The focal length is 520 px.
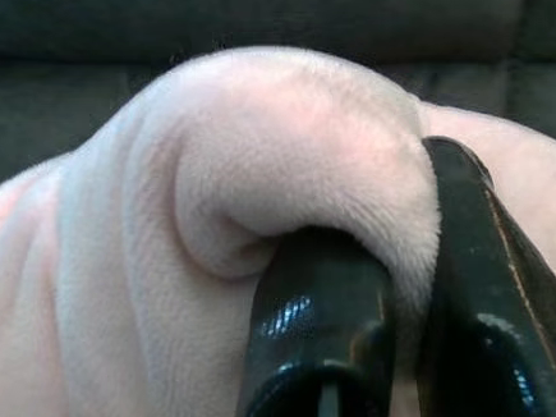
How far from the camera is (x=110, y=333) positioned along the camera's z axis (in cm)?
8.1

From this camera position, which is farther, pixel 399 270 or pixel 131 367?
pixel 131 367

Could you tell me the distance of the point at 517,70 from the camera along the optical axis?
523mm

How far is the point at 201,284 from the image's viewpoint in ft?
0.231

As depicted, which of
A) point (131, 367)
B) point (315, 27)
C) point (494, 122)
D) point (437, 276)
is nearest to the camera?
point (437, 276)

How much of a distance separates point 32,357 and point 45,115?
0.482m

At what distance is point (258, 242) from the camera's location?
0.066 m

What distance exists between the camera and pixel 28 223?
0.331 feet

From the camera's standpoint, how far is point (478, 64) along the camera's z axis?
0.520m

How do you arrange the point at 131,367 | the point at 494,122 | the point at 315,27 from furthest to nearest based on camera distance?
the point at 315,27, the point at 494,122, the point at 131,367

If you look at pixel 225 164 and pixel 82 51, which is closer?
pixel 225 164

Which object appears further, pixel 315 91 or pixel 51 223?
pixel 51 223

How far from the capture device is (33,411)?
0.092 metres

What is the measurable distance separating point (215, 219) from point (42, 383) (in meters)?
0.050

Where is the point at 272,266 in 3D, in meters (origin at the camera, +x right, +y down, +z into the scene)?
(-0.001, 0.007, 0.062)

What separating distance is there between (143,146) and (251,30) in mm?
441

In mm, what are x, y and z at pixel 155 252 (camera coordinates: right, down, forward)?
(-16, 6, 70)

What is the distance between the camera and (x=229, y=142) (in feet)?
0.201

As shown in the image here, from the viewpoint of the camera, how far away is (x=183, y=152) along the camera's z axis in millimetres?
65

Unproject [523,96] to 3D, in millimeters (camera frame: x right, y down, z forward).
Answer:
(259, -118, 527)

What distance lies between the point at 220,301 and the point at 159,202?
0.050ft

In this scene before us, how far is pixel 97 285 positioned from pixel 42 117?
1.622 ft

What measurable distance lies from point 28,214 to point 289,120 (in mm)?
64
